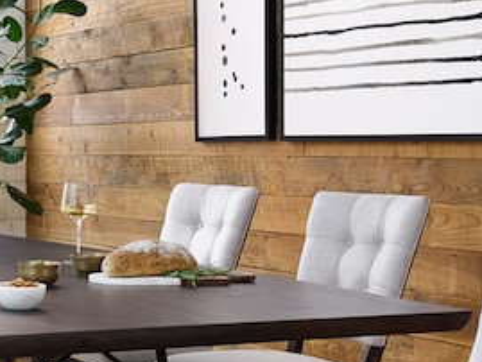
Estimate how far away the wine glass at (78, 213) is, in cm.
333.0
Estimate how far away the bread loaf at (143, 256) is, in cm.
305.9
